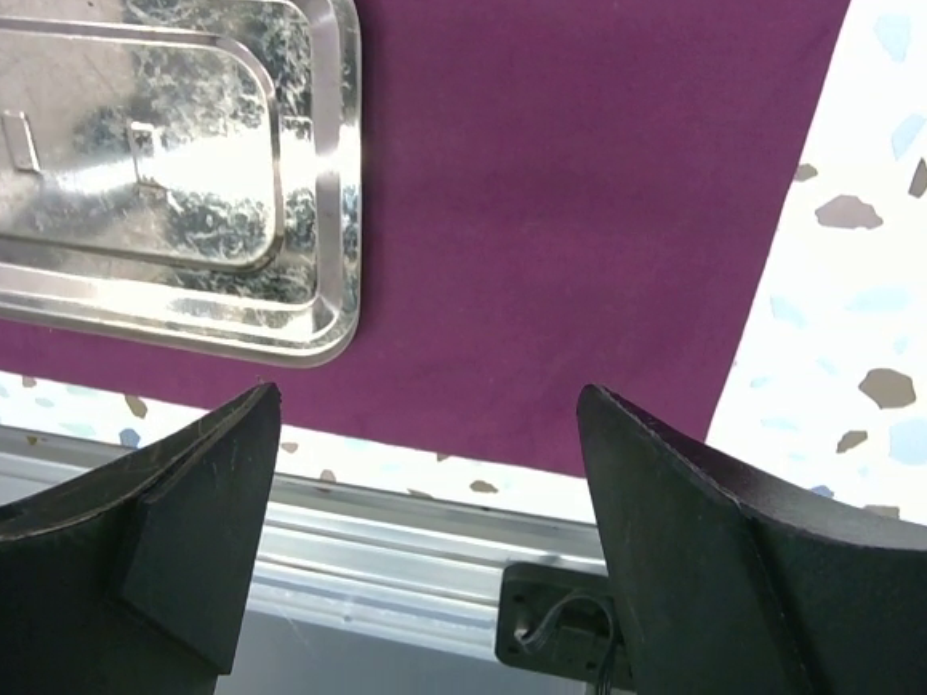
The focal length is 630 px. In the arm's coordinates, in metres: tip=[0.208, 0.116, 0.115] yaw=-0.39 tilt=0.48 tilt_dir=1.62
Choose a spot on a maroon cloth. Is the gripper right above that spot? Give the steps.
Maroon cloth: at (589, 98)
Where the gripper would land: (489, 255)
Gap right in the image: about 0.031 m
Gap up in the image: about 0.058 m
Image right, in the arm's axes = (cos(yaw), sin(yaw)) = (cos(-0.39), sin(-0.39)) = (0.925, -0.380)
Image up, in the arm's axes = (-sin(yaw), cos(yaw)) = (0.380, 0.925)
Move = gap right * image right + gap up * image up = 0.031 * (0.925, -0.380) + 0.058 * (0.380, 0.925) = (0.051, 0.042) m
Target = tip + move = (0.208, 0.116) + (0.051, 0.042) = (0.259, 0.158) m
Length of the move = sqrt(0.051^2 + 0.042^2) = 0.066 m
Lined up (within 0.02 m)? 0.066 >= 0.02, so no
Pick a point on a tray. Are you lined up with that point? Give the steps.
Tray: at (135, 98)
Where the gripper would land: (489, 255)
Gap right in the image: about -0.139 m
Gap up in the image: about 0.055 m
Image right, in the arm's axes = (cos(yaw), sin(yaw)) = (cos(-0.39), sin(-0.39)) = (0.925, -0.380)
Image up, in the arm's axes = (-sin(yaw), cos(yaw)) = (0.380, 0.925)
Move = gap right * image right + gap up * image up = -0.139 * (0.925, -0.380) + 0.055 * (0.380, 0.925) = (-0.108, 0.104) m
Target = tip + move = (0.208, 0.116) + (-0.108, 0.104) = (0.100, 0.220) m
Length of the move = sqrt((-0.108)^2 + 0.104^2) = 0.150 m
Lined up (within 0.02 m)? 0.150 >= 0.02, so no
